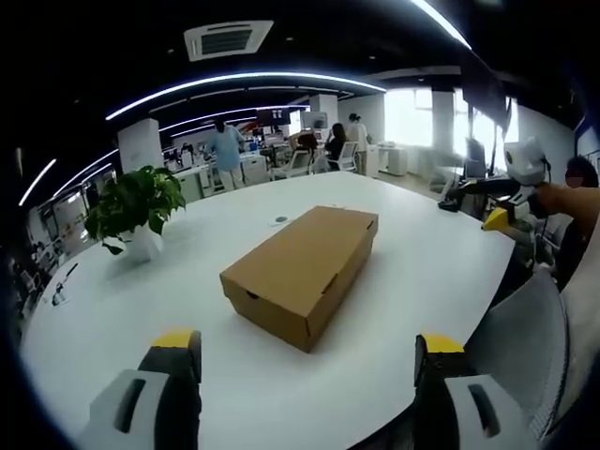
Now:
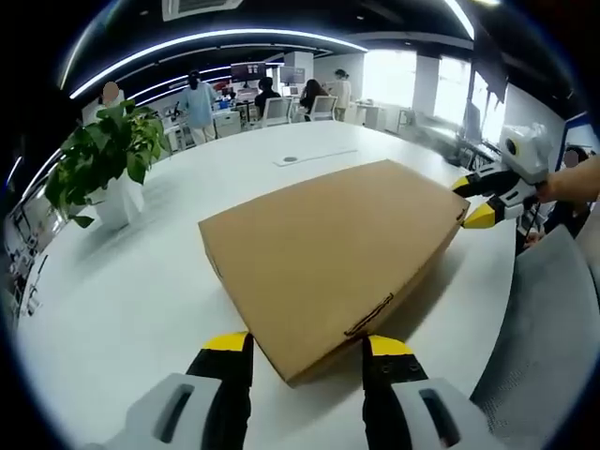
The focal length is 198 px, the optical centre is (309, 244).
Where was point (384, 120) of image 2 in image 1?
[406, 162]
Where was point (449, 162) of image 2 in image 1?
[443, 208]
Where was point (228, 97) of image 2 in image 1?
[258, 137]
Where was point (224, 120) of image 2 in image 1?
[251, 164]
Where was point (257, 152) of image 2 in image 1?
[260, 209]
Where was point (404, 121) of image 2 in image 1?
[424, 162]
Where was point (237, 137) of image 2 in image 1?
[251, 189]
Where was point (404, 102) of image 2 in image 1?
[424, 142]
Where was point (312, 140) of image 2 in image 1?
[311, 196]
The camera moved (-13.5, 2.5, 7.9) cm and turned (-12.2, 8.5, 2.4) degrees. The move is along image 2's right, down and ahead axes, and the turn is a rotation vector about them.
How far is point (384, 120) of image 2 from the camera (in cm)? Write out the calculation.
In image 1: (406, 162)
Lens distortion: too large to triangulate
Estimated depth ≈ 388.2 cm
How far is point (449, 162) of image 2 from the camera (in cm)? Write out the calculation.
In image 1: (443, 208)
Lens distortion: too large to triangulate
Estimated depth ≈ 63.9 cm
